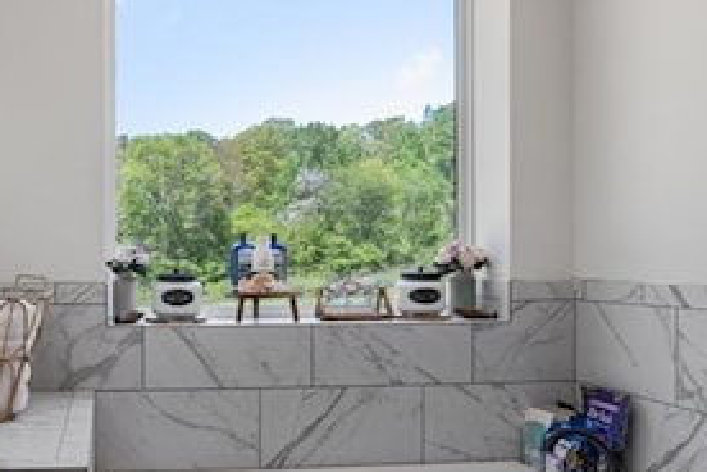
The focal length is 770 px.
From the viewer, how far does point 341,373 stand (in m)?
2.77

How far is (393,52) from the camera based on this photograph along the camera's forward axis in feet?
10.5

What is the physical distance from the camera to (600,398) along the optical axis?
2.81 metres

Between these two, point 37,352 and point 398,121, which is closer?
point 37,352

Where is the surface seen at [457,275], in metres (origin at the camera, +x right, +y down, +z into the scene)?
(0.36, 0.15, 3.04)

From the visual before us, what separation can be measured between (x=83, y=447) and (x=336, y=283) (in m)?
1.38

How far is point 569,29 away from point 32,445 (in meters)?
2.41

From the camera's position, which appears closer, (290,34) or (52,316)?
(52,316)

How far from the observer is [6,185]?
2.46 m

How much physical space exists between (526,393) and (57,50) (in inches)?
81.3

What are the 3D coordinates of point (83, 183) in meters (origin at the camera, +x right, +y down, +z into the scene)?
(-0.92, -0.18, 2.52)

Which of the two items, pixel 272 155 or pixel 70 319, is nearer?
pixel 70 319

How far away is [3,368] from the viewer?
1.93m

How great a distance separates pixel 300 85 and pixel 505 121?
2.51 feet

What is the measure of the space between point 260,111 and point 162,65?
415mm

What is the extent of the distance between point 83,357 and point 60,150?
28.2 inches

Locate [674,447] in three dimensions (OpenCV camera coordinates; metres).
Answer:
(0.93, 0.65, 2.58)

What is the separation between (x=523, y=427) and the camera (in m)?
2.94

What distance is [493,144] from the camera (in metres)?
3.13

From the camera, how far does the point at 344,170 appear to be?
3.13 metres

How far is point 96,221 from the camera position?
2529mm
